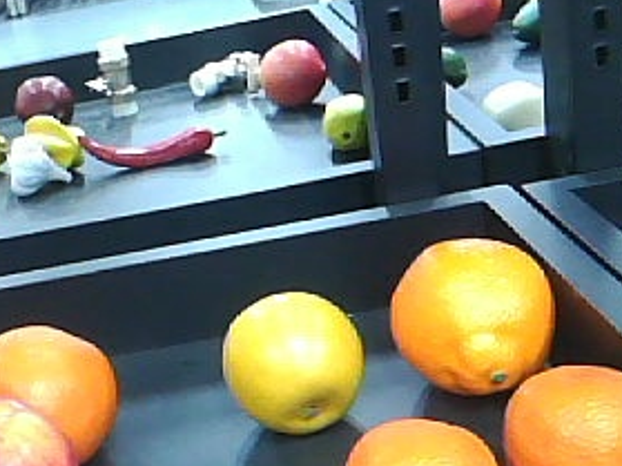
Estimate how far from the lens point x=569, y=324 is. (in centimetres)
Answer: 67.7 centimetres
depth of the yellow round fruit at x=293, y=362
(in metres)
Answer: 0.647 metres
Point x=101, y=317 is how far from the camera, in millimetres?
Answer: 807 millimetres
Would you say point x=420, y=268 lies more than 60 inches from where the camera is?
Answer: nope
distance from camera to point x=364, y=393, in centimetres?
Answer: 71.9 centimetres
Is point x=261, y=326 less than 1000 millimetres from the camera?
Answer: yep
